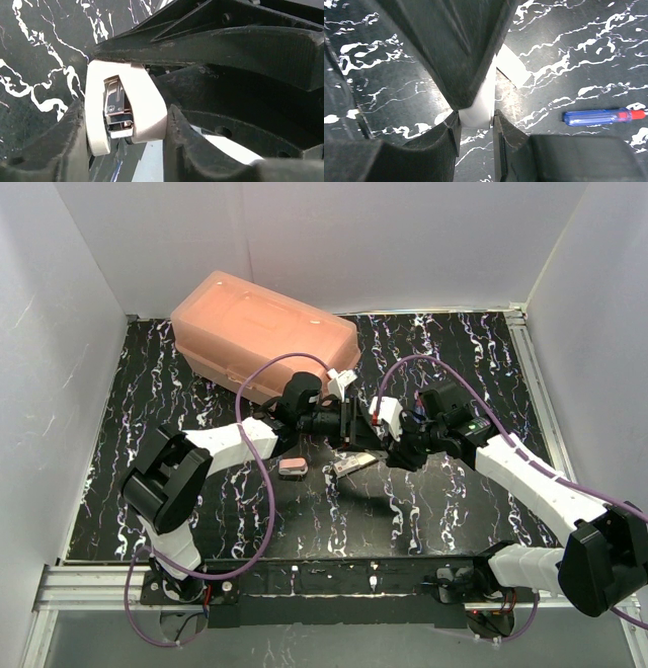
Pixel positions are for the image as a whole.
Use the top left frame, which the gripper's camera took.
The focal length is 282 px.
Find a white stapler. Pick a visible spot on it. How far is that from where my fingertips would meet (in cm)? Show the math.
Where the fingertips would meet: at (126, 107), depth ≈ 14.9 cm
White stapler: at (146, 103), depth ≈ 13.0 cm
Ahead = object depth - fingertip depth = 13.0 - 14.9 = -1.9 cm
Right of the fingertips ≈ 0.9 cm
Down from the fingertips ≈ -0.4 cm
Total distance = √(ahead² + right² + down²) = √((-1.9)² + 0.9² + (-0.4)²) = 2.1 cm
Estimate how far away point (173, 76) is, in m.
0.195
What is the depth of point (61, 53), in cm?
30.4
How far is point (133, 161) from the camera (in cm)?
46.6
